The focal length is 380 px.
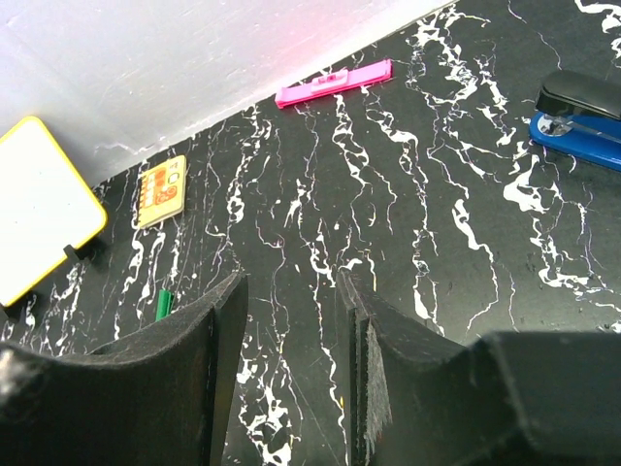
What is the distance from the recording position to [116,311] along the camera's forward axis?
498 mm

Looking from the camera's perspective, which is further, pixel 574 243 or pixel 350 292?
pixel 574 243

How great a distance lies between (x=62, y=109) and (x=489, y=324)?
0.644 metres

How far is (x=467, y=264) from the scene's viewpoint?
1.052ft

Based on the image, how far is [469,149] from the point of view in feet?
1.204

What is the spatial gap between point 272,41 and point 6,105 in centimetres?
41.0

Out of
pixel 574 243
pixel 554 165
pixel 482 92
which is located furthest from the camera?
pixel 482 92

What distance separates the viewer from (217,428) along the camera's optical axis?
0.336 feet

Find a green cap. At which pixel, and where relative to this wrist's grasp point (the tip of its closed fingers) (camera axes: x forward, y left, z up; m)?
(163, 305), offset (0.302, 0.167, -0.065)

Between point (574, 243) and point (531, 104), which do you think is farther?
point (531, 104)

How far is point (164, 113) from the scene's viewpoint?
59.3 cm

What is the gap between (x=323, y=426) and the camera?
31.5 centimetres

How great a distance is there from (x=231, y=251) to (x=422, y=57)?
0.323 metres

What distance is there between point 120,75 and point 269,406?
1.592 feet

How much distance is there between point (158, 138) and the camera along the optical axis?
63.2 centimetres

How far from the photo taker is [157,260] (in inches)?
19.90

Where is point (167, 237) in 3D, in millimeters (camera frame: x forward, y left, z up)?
(518, 196, -1)

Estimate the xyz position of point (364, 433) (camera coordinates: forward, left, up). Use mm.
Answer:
(93, -13, -48)
